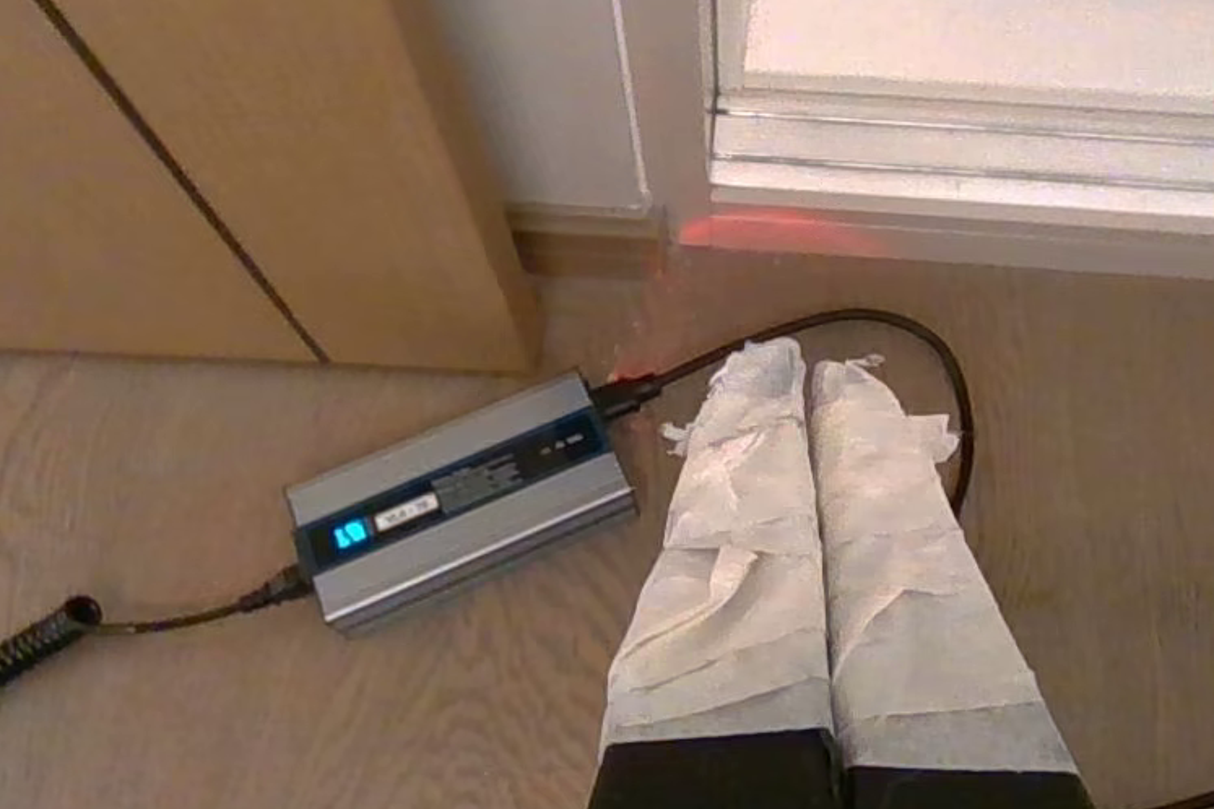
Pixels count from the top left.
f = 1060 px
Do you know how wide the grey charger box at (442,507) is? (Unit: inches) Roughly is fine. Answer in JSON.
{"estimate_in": 4}
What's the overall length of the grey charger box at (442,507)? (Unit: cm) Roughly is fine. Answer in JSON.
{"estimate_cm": 23}
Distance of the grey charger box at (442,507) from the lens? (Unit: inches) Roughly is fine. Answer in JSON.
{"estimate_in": 29}
